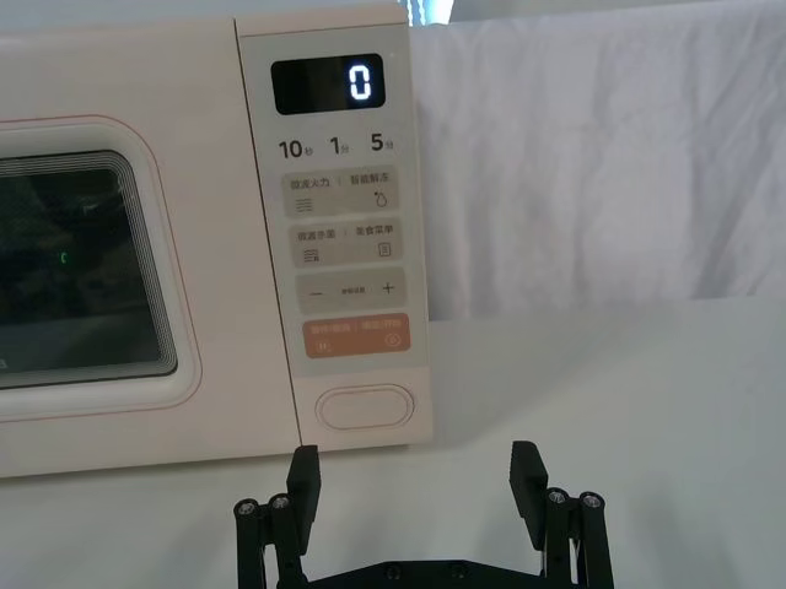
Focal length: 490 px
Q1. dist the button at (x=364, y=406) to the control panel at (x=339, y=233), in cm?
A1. Roughly 10.3 centimetres in a straight line.

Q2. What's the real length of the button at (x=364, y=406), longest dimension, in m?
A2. That's around 0.057 metres.

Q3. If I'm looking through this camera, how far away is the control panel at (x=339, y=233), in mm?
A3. About 249 millimetres.

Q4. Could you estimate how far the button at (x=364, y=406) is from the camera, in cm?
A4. Maybe 28.2 centimetres.

